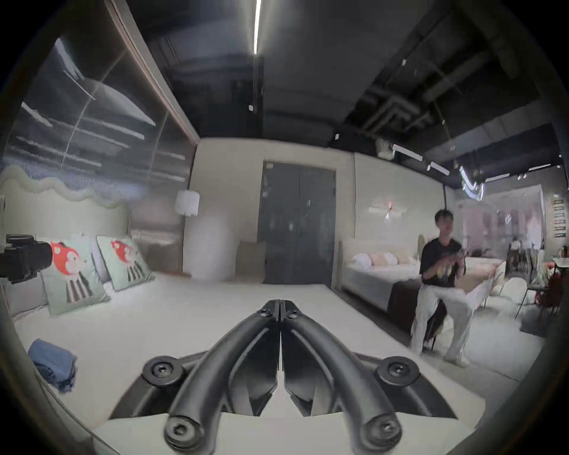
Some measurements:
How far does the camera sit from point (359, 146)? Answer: 329.3 cm
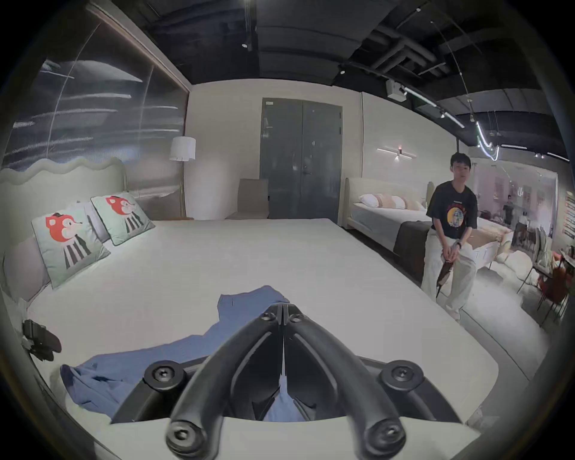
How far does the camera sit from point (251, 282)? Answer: 52.5 cm
